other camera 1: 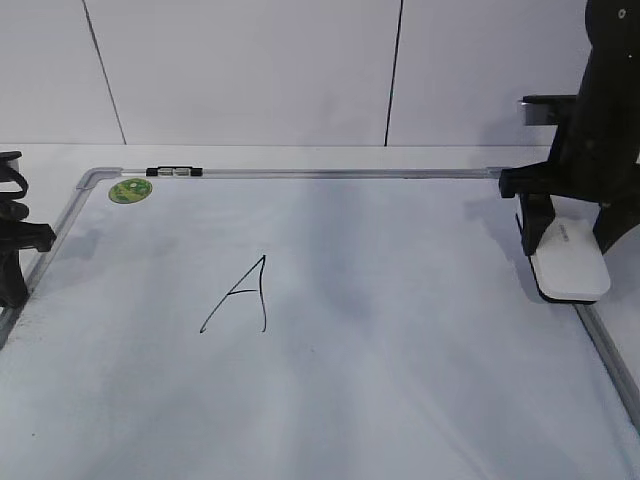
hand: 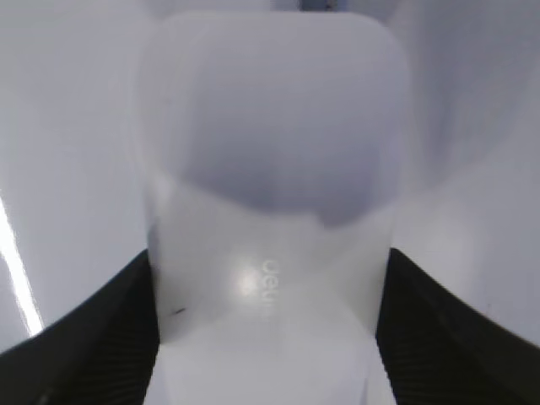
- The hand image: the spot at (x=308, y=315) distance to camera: 11.2 cm
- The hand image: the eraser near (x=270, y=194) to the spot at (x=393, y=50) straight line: 9.8 cm
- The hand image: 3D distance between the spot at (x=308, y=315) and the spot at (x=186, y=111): 6.2 cm
